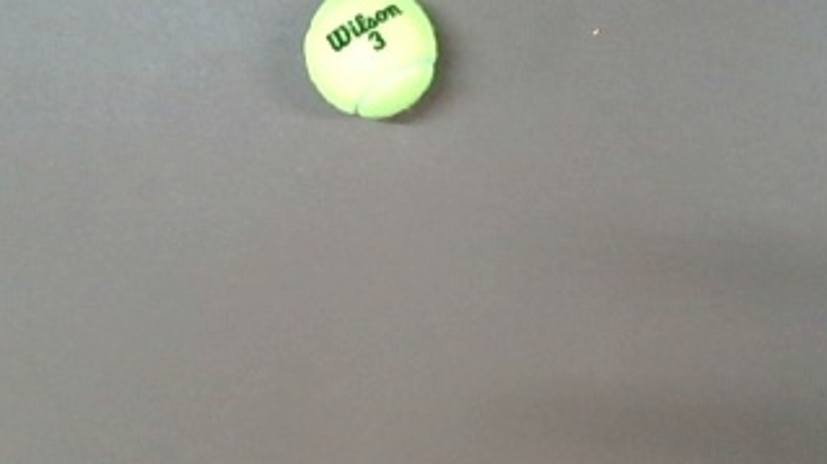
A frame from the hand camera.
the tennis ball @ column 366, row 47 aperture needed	69 mm
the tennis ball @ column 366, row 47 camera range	512 mm
